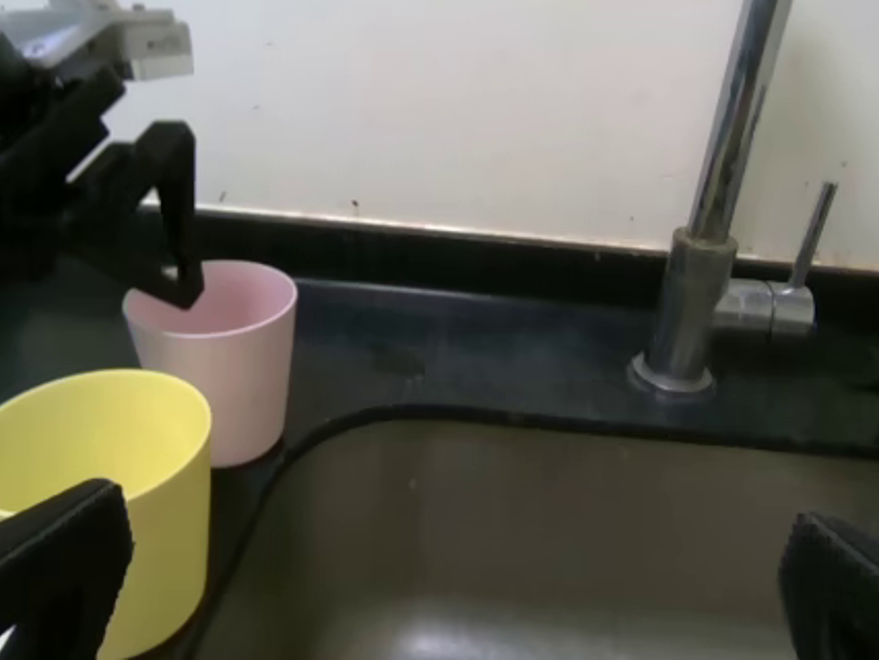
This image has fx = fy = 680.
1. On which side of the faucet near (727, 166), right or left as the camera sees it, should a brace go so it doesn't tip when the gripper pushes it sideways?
right
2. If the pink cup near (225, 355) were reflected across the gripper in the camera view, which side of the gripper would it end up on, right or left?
right
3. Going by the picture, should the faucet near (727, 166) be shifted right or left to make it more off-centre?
right
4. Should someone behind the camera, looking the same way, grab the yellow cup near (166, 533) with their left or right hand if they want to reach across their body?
right
